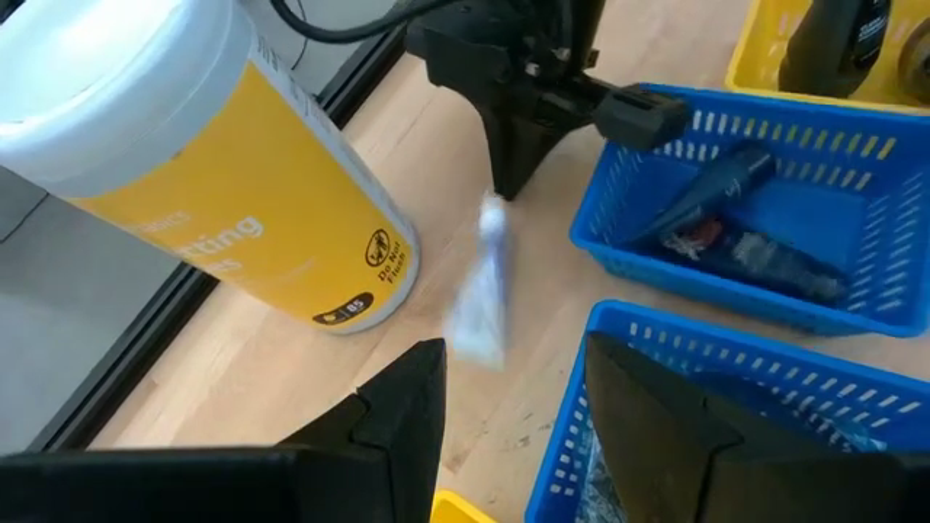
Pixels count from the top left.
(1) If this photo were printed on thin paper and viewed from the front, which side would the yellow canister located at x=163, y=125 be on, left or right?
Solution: left
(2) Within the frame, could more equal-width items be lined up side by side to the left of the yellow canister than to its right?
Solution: no
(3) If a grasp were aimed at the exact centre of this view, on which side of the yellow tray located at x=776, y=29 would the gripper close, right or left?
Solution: left
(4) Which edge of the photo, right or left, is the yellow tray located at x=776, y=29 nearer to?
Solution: right
